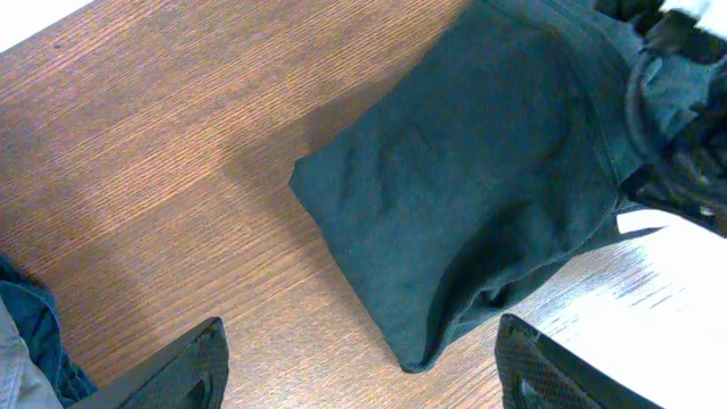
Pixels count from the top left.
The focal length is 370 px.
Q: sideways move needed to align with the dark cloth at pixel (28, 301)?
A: 22.9 cm left.
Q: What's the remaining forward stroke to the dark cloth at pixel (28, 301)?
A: 12.3 cm.
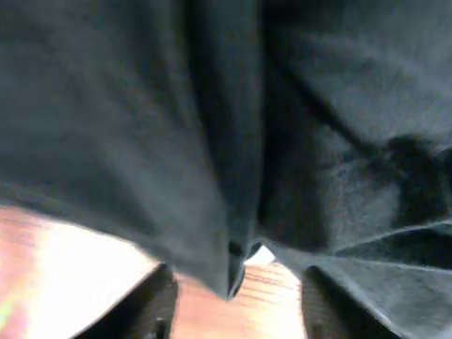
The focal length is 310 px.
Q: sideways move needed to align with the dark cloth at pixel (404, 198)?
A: 4.9 cm right.
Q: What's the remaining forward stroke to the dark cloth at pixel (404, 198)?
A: 0.5 cm.
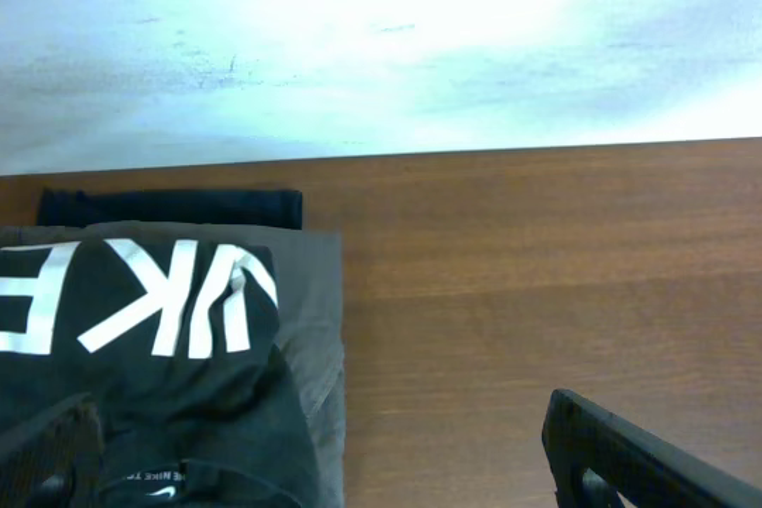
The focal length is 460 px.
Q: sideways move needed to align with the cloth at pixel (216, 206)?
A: 10.3 cm left.
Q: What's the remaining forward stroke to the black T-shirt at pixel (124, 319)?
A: 16.5 cm.
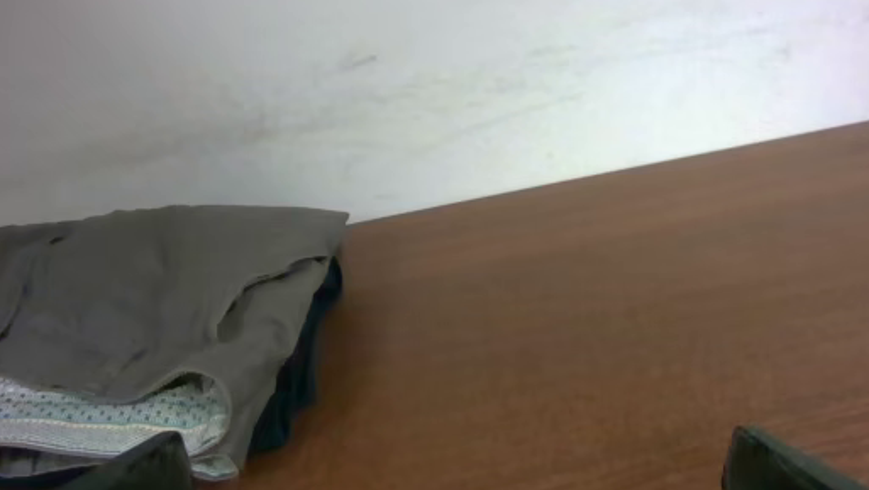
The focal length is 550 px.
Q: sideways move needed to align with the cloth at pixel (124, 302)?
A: 23.6 cm left.
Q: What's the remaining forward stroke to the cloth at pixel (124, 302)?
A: 26.0 cm.
